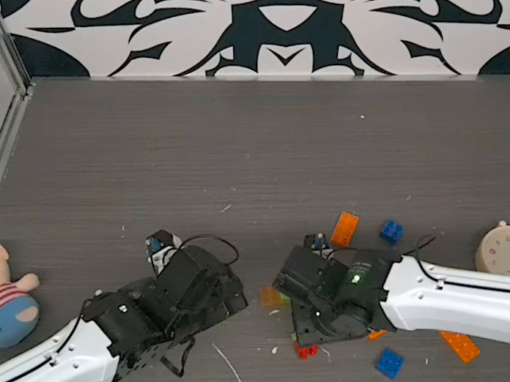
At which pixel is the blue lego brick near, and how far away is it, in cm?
(390, 362), 83.1 cm
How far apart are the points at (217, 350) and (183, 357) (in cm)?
15.8
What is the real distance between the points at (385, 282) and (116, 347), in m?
0.281
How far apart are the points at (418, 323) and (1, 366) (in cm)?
39.8
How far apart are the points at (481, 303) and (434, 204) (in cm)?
53.3
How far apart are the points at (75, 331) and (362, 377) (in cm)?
47.9
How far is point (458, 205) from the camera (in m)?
1.033
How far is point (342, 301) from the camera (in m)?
0.596
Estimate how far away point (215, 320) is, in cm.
73.7
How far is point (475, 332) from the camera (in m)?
0.528
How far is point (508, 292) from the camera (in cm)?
50.7
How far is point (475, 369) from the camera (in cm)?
84.6
